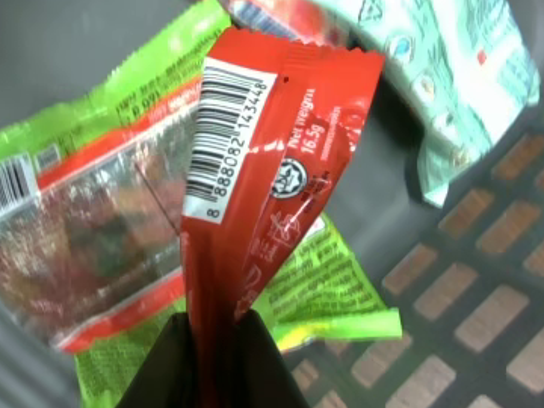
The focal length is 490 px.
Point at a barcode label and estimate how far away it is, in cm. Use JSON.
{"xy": [234, 92], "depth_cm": 8.3}
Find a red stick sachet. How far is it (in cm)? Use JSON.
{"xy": [287, 91], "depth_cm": 8.2}
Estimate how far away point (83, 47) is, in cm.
20.4
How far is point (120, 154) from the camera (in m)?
0.185
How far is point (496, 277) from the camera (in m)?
0.180
